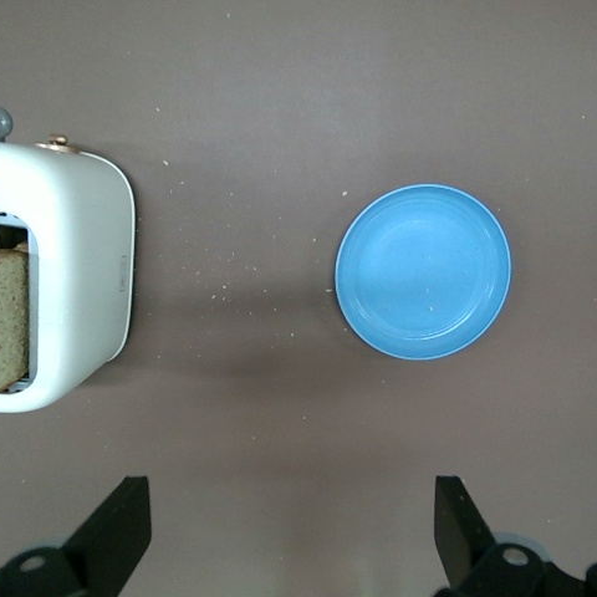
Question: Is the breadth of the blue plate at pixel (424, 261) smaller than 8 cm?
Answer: No

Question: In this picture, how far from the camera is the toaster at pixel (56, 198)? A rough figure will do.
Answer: ~37 cm

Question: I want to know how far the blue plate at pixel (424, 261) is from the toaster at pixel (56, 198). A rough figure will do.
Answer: ~37 cm

